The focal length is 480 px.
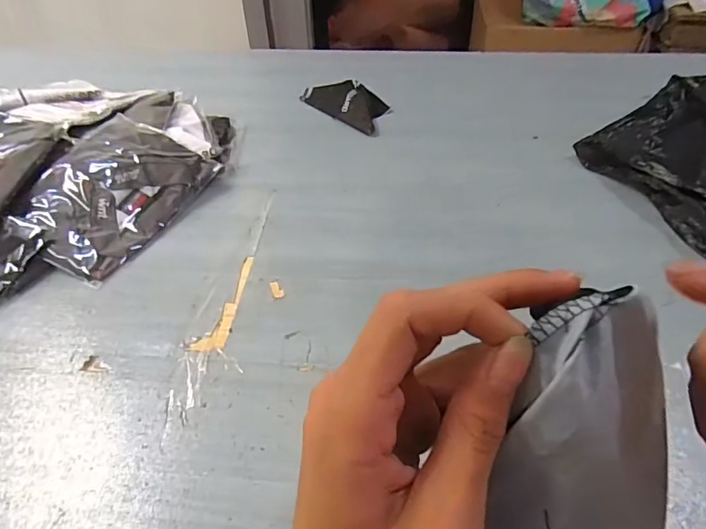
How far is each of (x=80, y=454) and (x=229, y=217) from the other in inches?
14.44

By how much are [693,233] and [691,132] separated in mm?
200

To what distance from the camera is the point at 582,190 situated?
2.355 feet

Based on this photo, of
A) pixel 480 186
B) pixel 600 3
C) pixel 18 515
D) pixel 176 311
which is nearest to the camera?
pixel 18 515

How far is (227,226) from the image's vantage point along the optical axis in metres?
0.685

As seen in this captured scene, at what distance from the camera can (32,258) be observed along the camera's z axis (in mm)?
613

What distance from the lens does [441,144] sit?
2.692ft

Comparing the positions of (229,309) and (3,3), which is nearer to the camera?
(229,309)

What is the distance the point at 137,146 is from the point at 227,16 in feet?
3.214

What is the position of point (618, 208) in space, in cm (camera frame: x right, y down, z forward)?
(38.1, -8.0, 68.5)

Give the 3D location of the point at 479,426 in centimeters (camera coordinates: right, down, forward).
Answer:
(3.8, 4.9, 14.1)

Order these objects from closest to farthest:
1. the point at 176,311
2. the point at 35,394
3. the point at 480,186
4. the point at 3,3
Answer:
1. the point at 35,394
2. the point at 176,311
3. the point at 480,186
4. the point at 3,3

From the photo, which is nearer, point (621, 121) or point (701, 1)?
point (621, 121)

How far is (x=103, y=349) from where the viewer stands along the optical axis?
53.0 cm

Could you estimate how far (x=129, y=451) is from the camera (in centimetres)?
44.3

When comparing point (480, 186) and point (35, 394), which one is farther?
point (480, 186)

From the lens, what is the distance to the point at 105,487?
42.0 cm

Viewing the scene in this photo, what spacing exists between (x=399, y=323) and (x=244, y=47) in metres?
1.621

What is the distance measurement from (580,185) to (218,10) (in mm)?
1264

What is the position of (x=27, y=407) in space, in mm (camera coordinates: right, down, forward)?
(-326, 144, 479)

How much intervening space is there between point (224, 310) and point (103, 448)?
0.186m

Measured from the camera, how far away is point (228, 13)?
1502 mm

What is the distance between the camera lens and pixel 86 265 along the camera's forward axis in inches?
24.46
